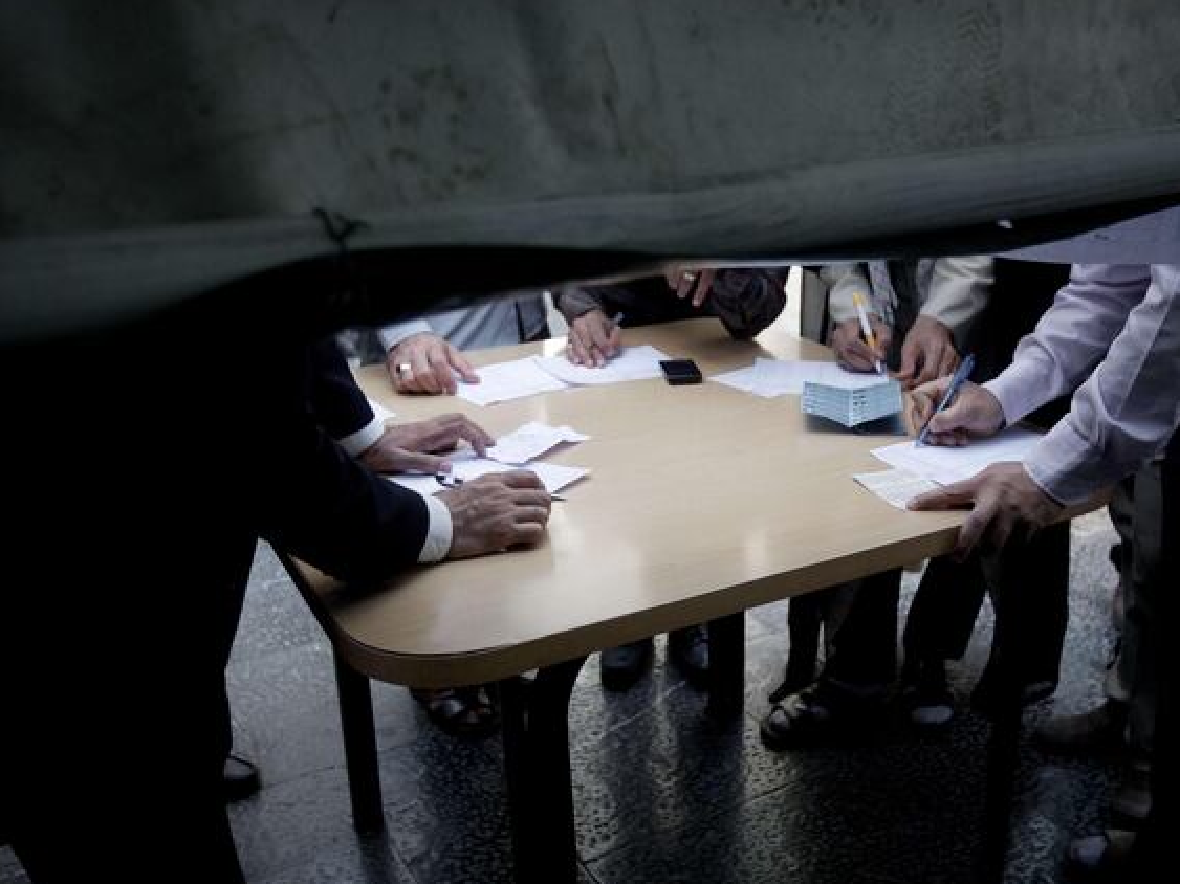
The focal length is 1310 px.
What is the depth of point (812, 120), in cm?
85.1
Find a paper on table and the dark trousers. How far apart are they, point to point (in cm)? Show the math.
Paper on table: at (491, 468), depth ~ 164.8 cm
Dark trousers: at (958, 612), depth ~ 237.9 cm
Offset across the image ~ 78.9 cm
Depth offset = 237.9 - 164.8 = 73.1 cm
Total distance = sqrt(offset across the image**2 + depth offset**2) = sqrt(78.9**2 + 73.1**2) = 107.6 cm
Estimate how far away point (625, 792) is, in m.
2.199
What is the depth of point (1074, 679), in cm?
254.2
